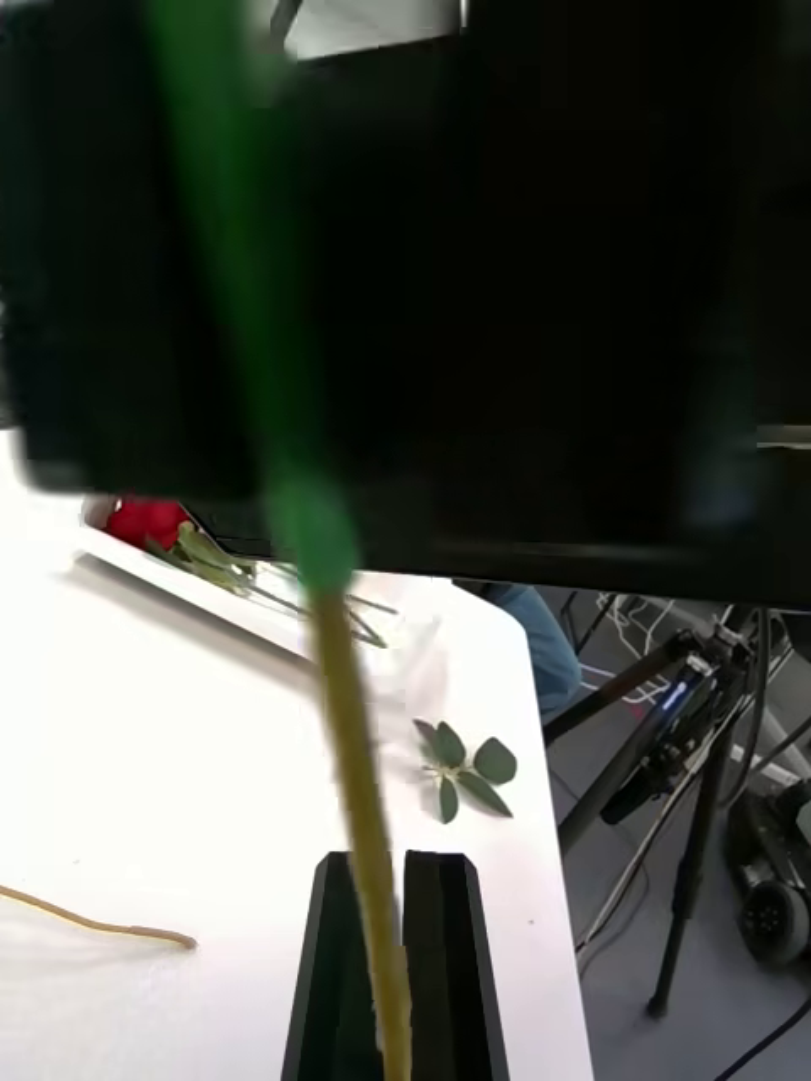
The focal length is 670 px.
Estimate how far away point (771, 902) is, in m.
1.810
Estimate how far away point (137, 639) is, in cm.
56.7
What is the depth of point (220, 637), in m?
0.626
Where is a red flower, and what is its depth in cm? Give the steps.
Location: (134, 519)
Edges: (108, 519), (178, 527)
Span in pixels = sqrt((178 - 108)^2 + (527 - 519)^2) = 70 px
Real span: about 6.8 cm
Depth = focal length * real span / span in pixels = 670 * 6.8 / 70 = 65.1 cm
